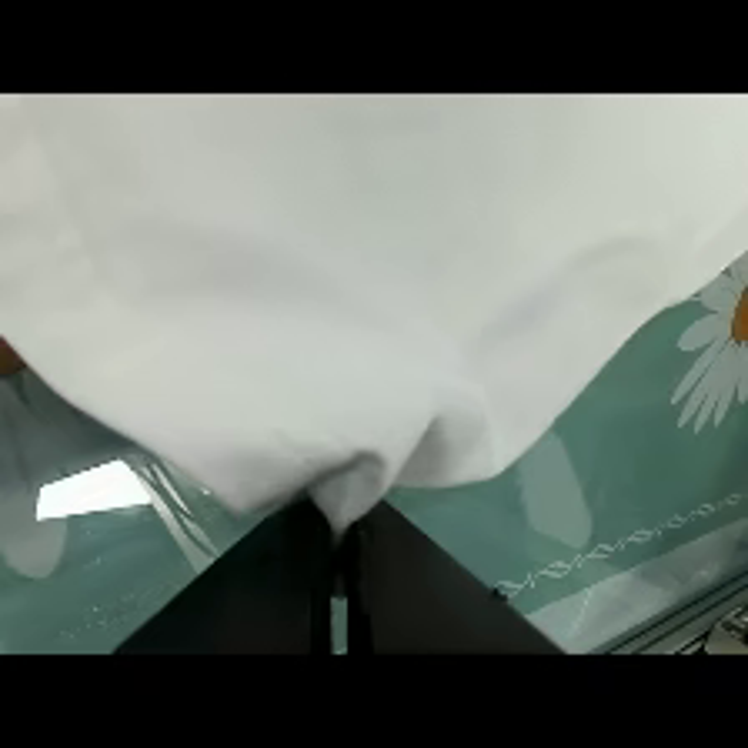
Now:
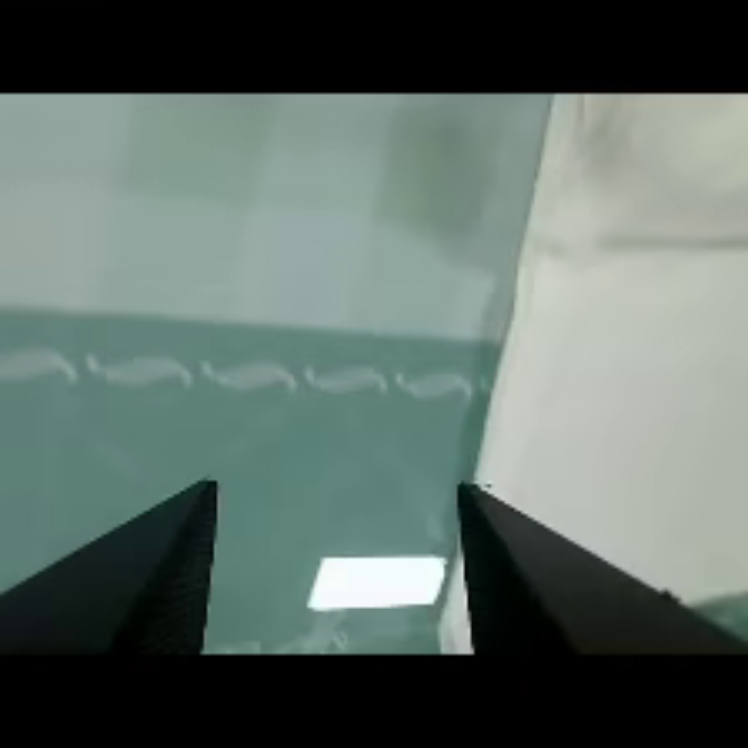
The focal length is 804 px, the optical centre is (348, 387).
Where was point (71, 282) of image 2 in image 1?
out of view
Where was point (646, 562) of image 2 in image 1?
out of view
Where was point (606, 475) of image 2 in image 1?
out of view
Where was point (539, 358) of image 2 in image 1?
out of view
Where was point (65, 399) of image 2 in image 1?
out of view
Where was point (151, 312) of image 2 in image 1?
out of view
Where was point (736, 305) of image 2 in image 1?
out of view
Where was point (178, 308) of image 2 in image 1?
out of view
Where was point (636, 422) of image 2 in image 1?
out of view
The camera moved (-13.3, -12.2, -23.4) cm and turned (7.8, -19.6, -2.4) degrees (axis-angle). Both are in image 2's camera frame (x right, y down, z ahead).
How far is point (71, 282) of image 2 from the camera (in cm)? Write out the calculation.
Match in image 1: out of view, so can't triangulate
Estimated depth: about 23.5 cm
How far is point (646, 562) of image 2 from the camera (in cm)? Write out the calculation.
Match in image 1: out of view, so can't triangulate
Estimated depth: about 36.7 cm
